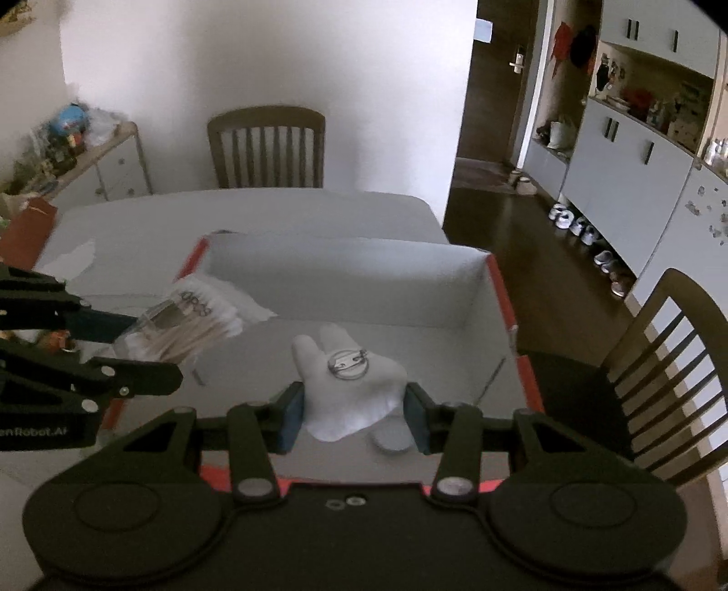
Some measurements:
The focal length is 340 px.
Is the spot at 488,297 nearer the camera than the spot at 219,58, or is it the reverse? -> the spot at 488,297
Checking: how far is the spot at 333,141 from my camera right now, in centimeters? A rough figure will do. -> 116 cm
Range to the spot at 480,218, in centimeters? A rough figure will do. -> 206 cm
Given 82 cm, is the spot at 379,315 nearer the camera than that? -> yes
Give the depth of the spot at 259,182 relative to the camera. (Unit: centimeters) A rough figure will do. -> 122 cm
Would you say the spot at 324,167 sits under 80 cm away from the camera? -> no
